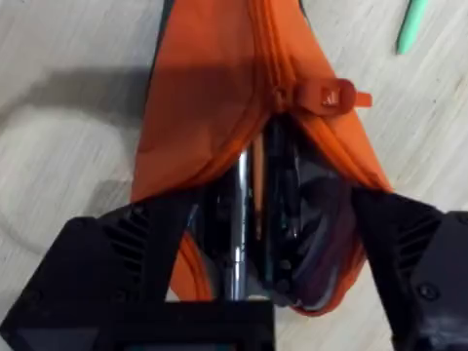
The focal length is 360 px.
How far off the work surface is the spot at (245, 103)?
It's 100 millimeters up.
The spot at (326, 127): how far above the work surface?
It's 117 millimeters up.
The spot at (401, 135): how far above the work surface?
Its height is 0 millimeters.
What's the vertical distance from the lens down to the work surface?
It's 243 millimeters up.
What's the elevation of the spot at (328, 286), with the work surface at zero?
It's 109 millimeters up.
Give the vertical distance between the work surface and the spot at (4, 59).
It's 0 millimeters up.
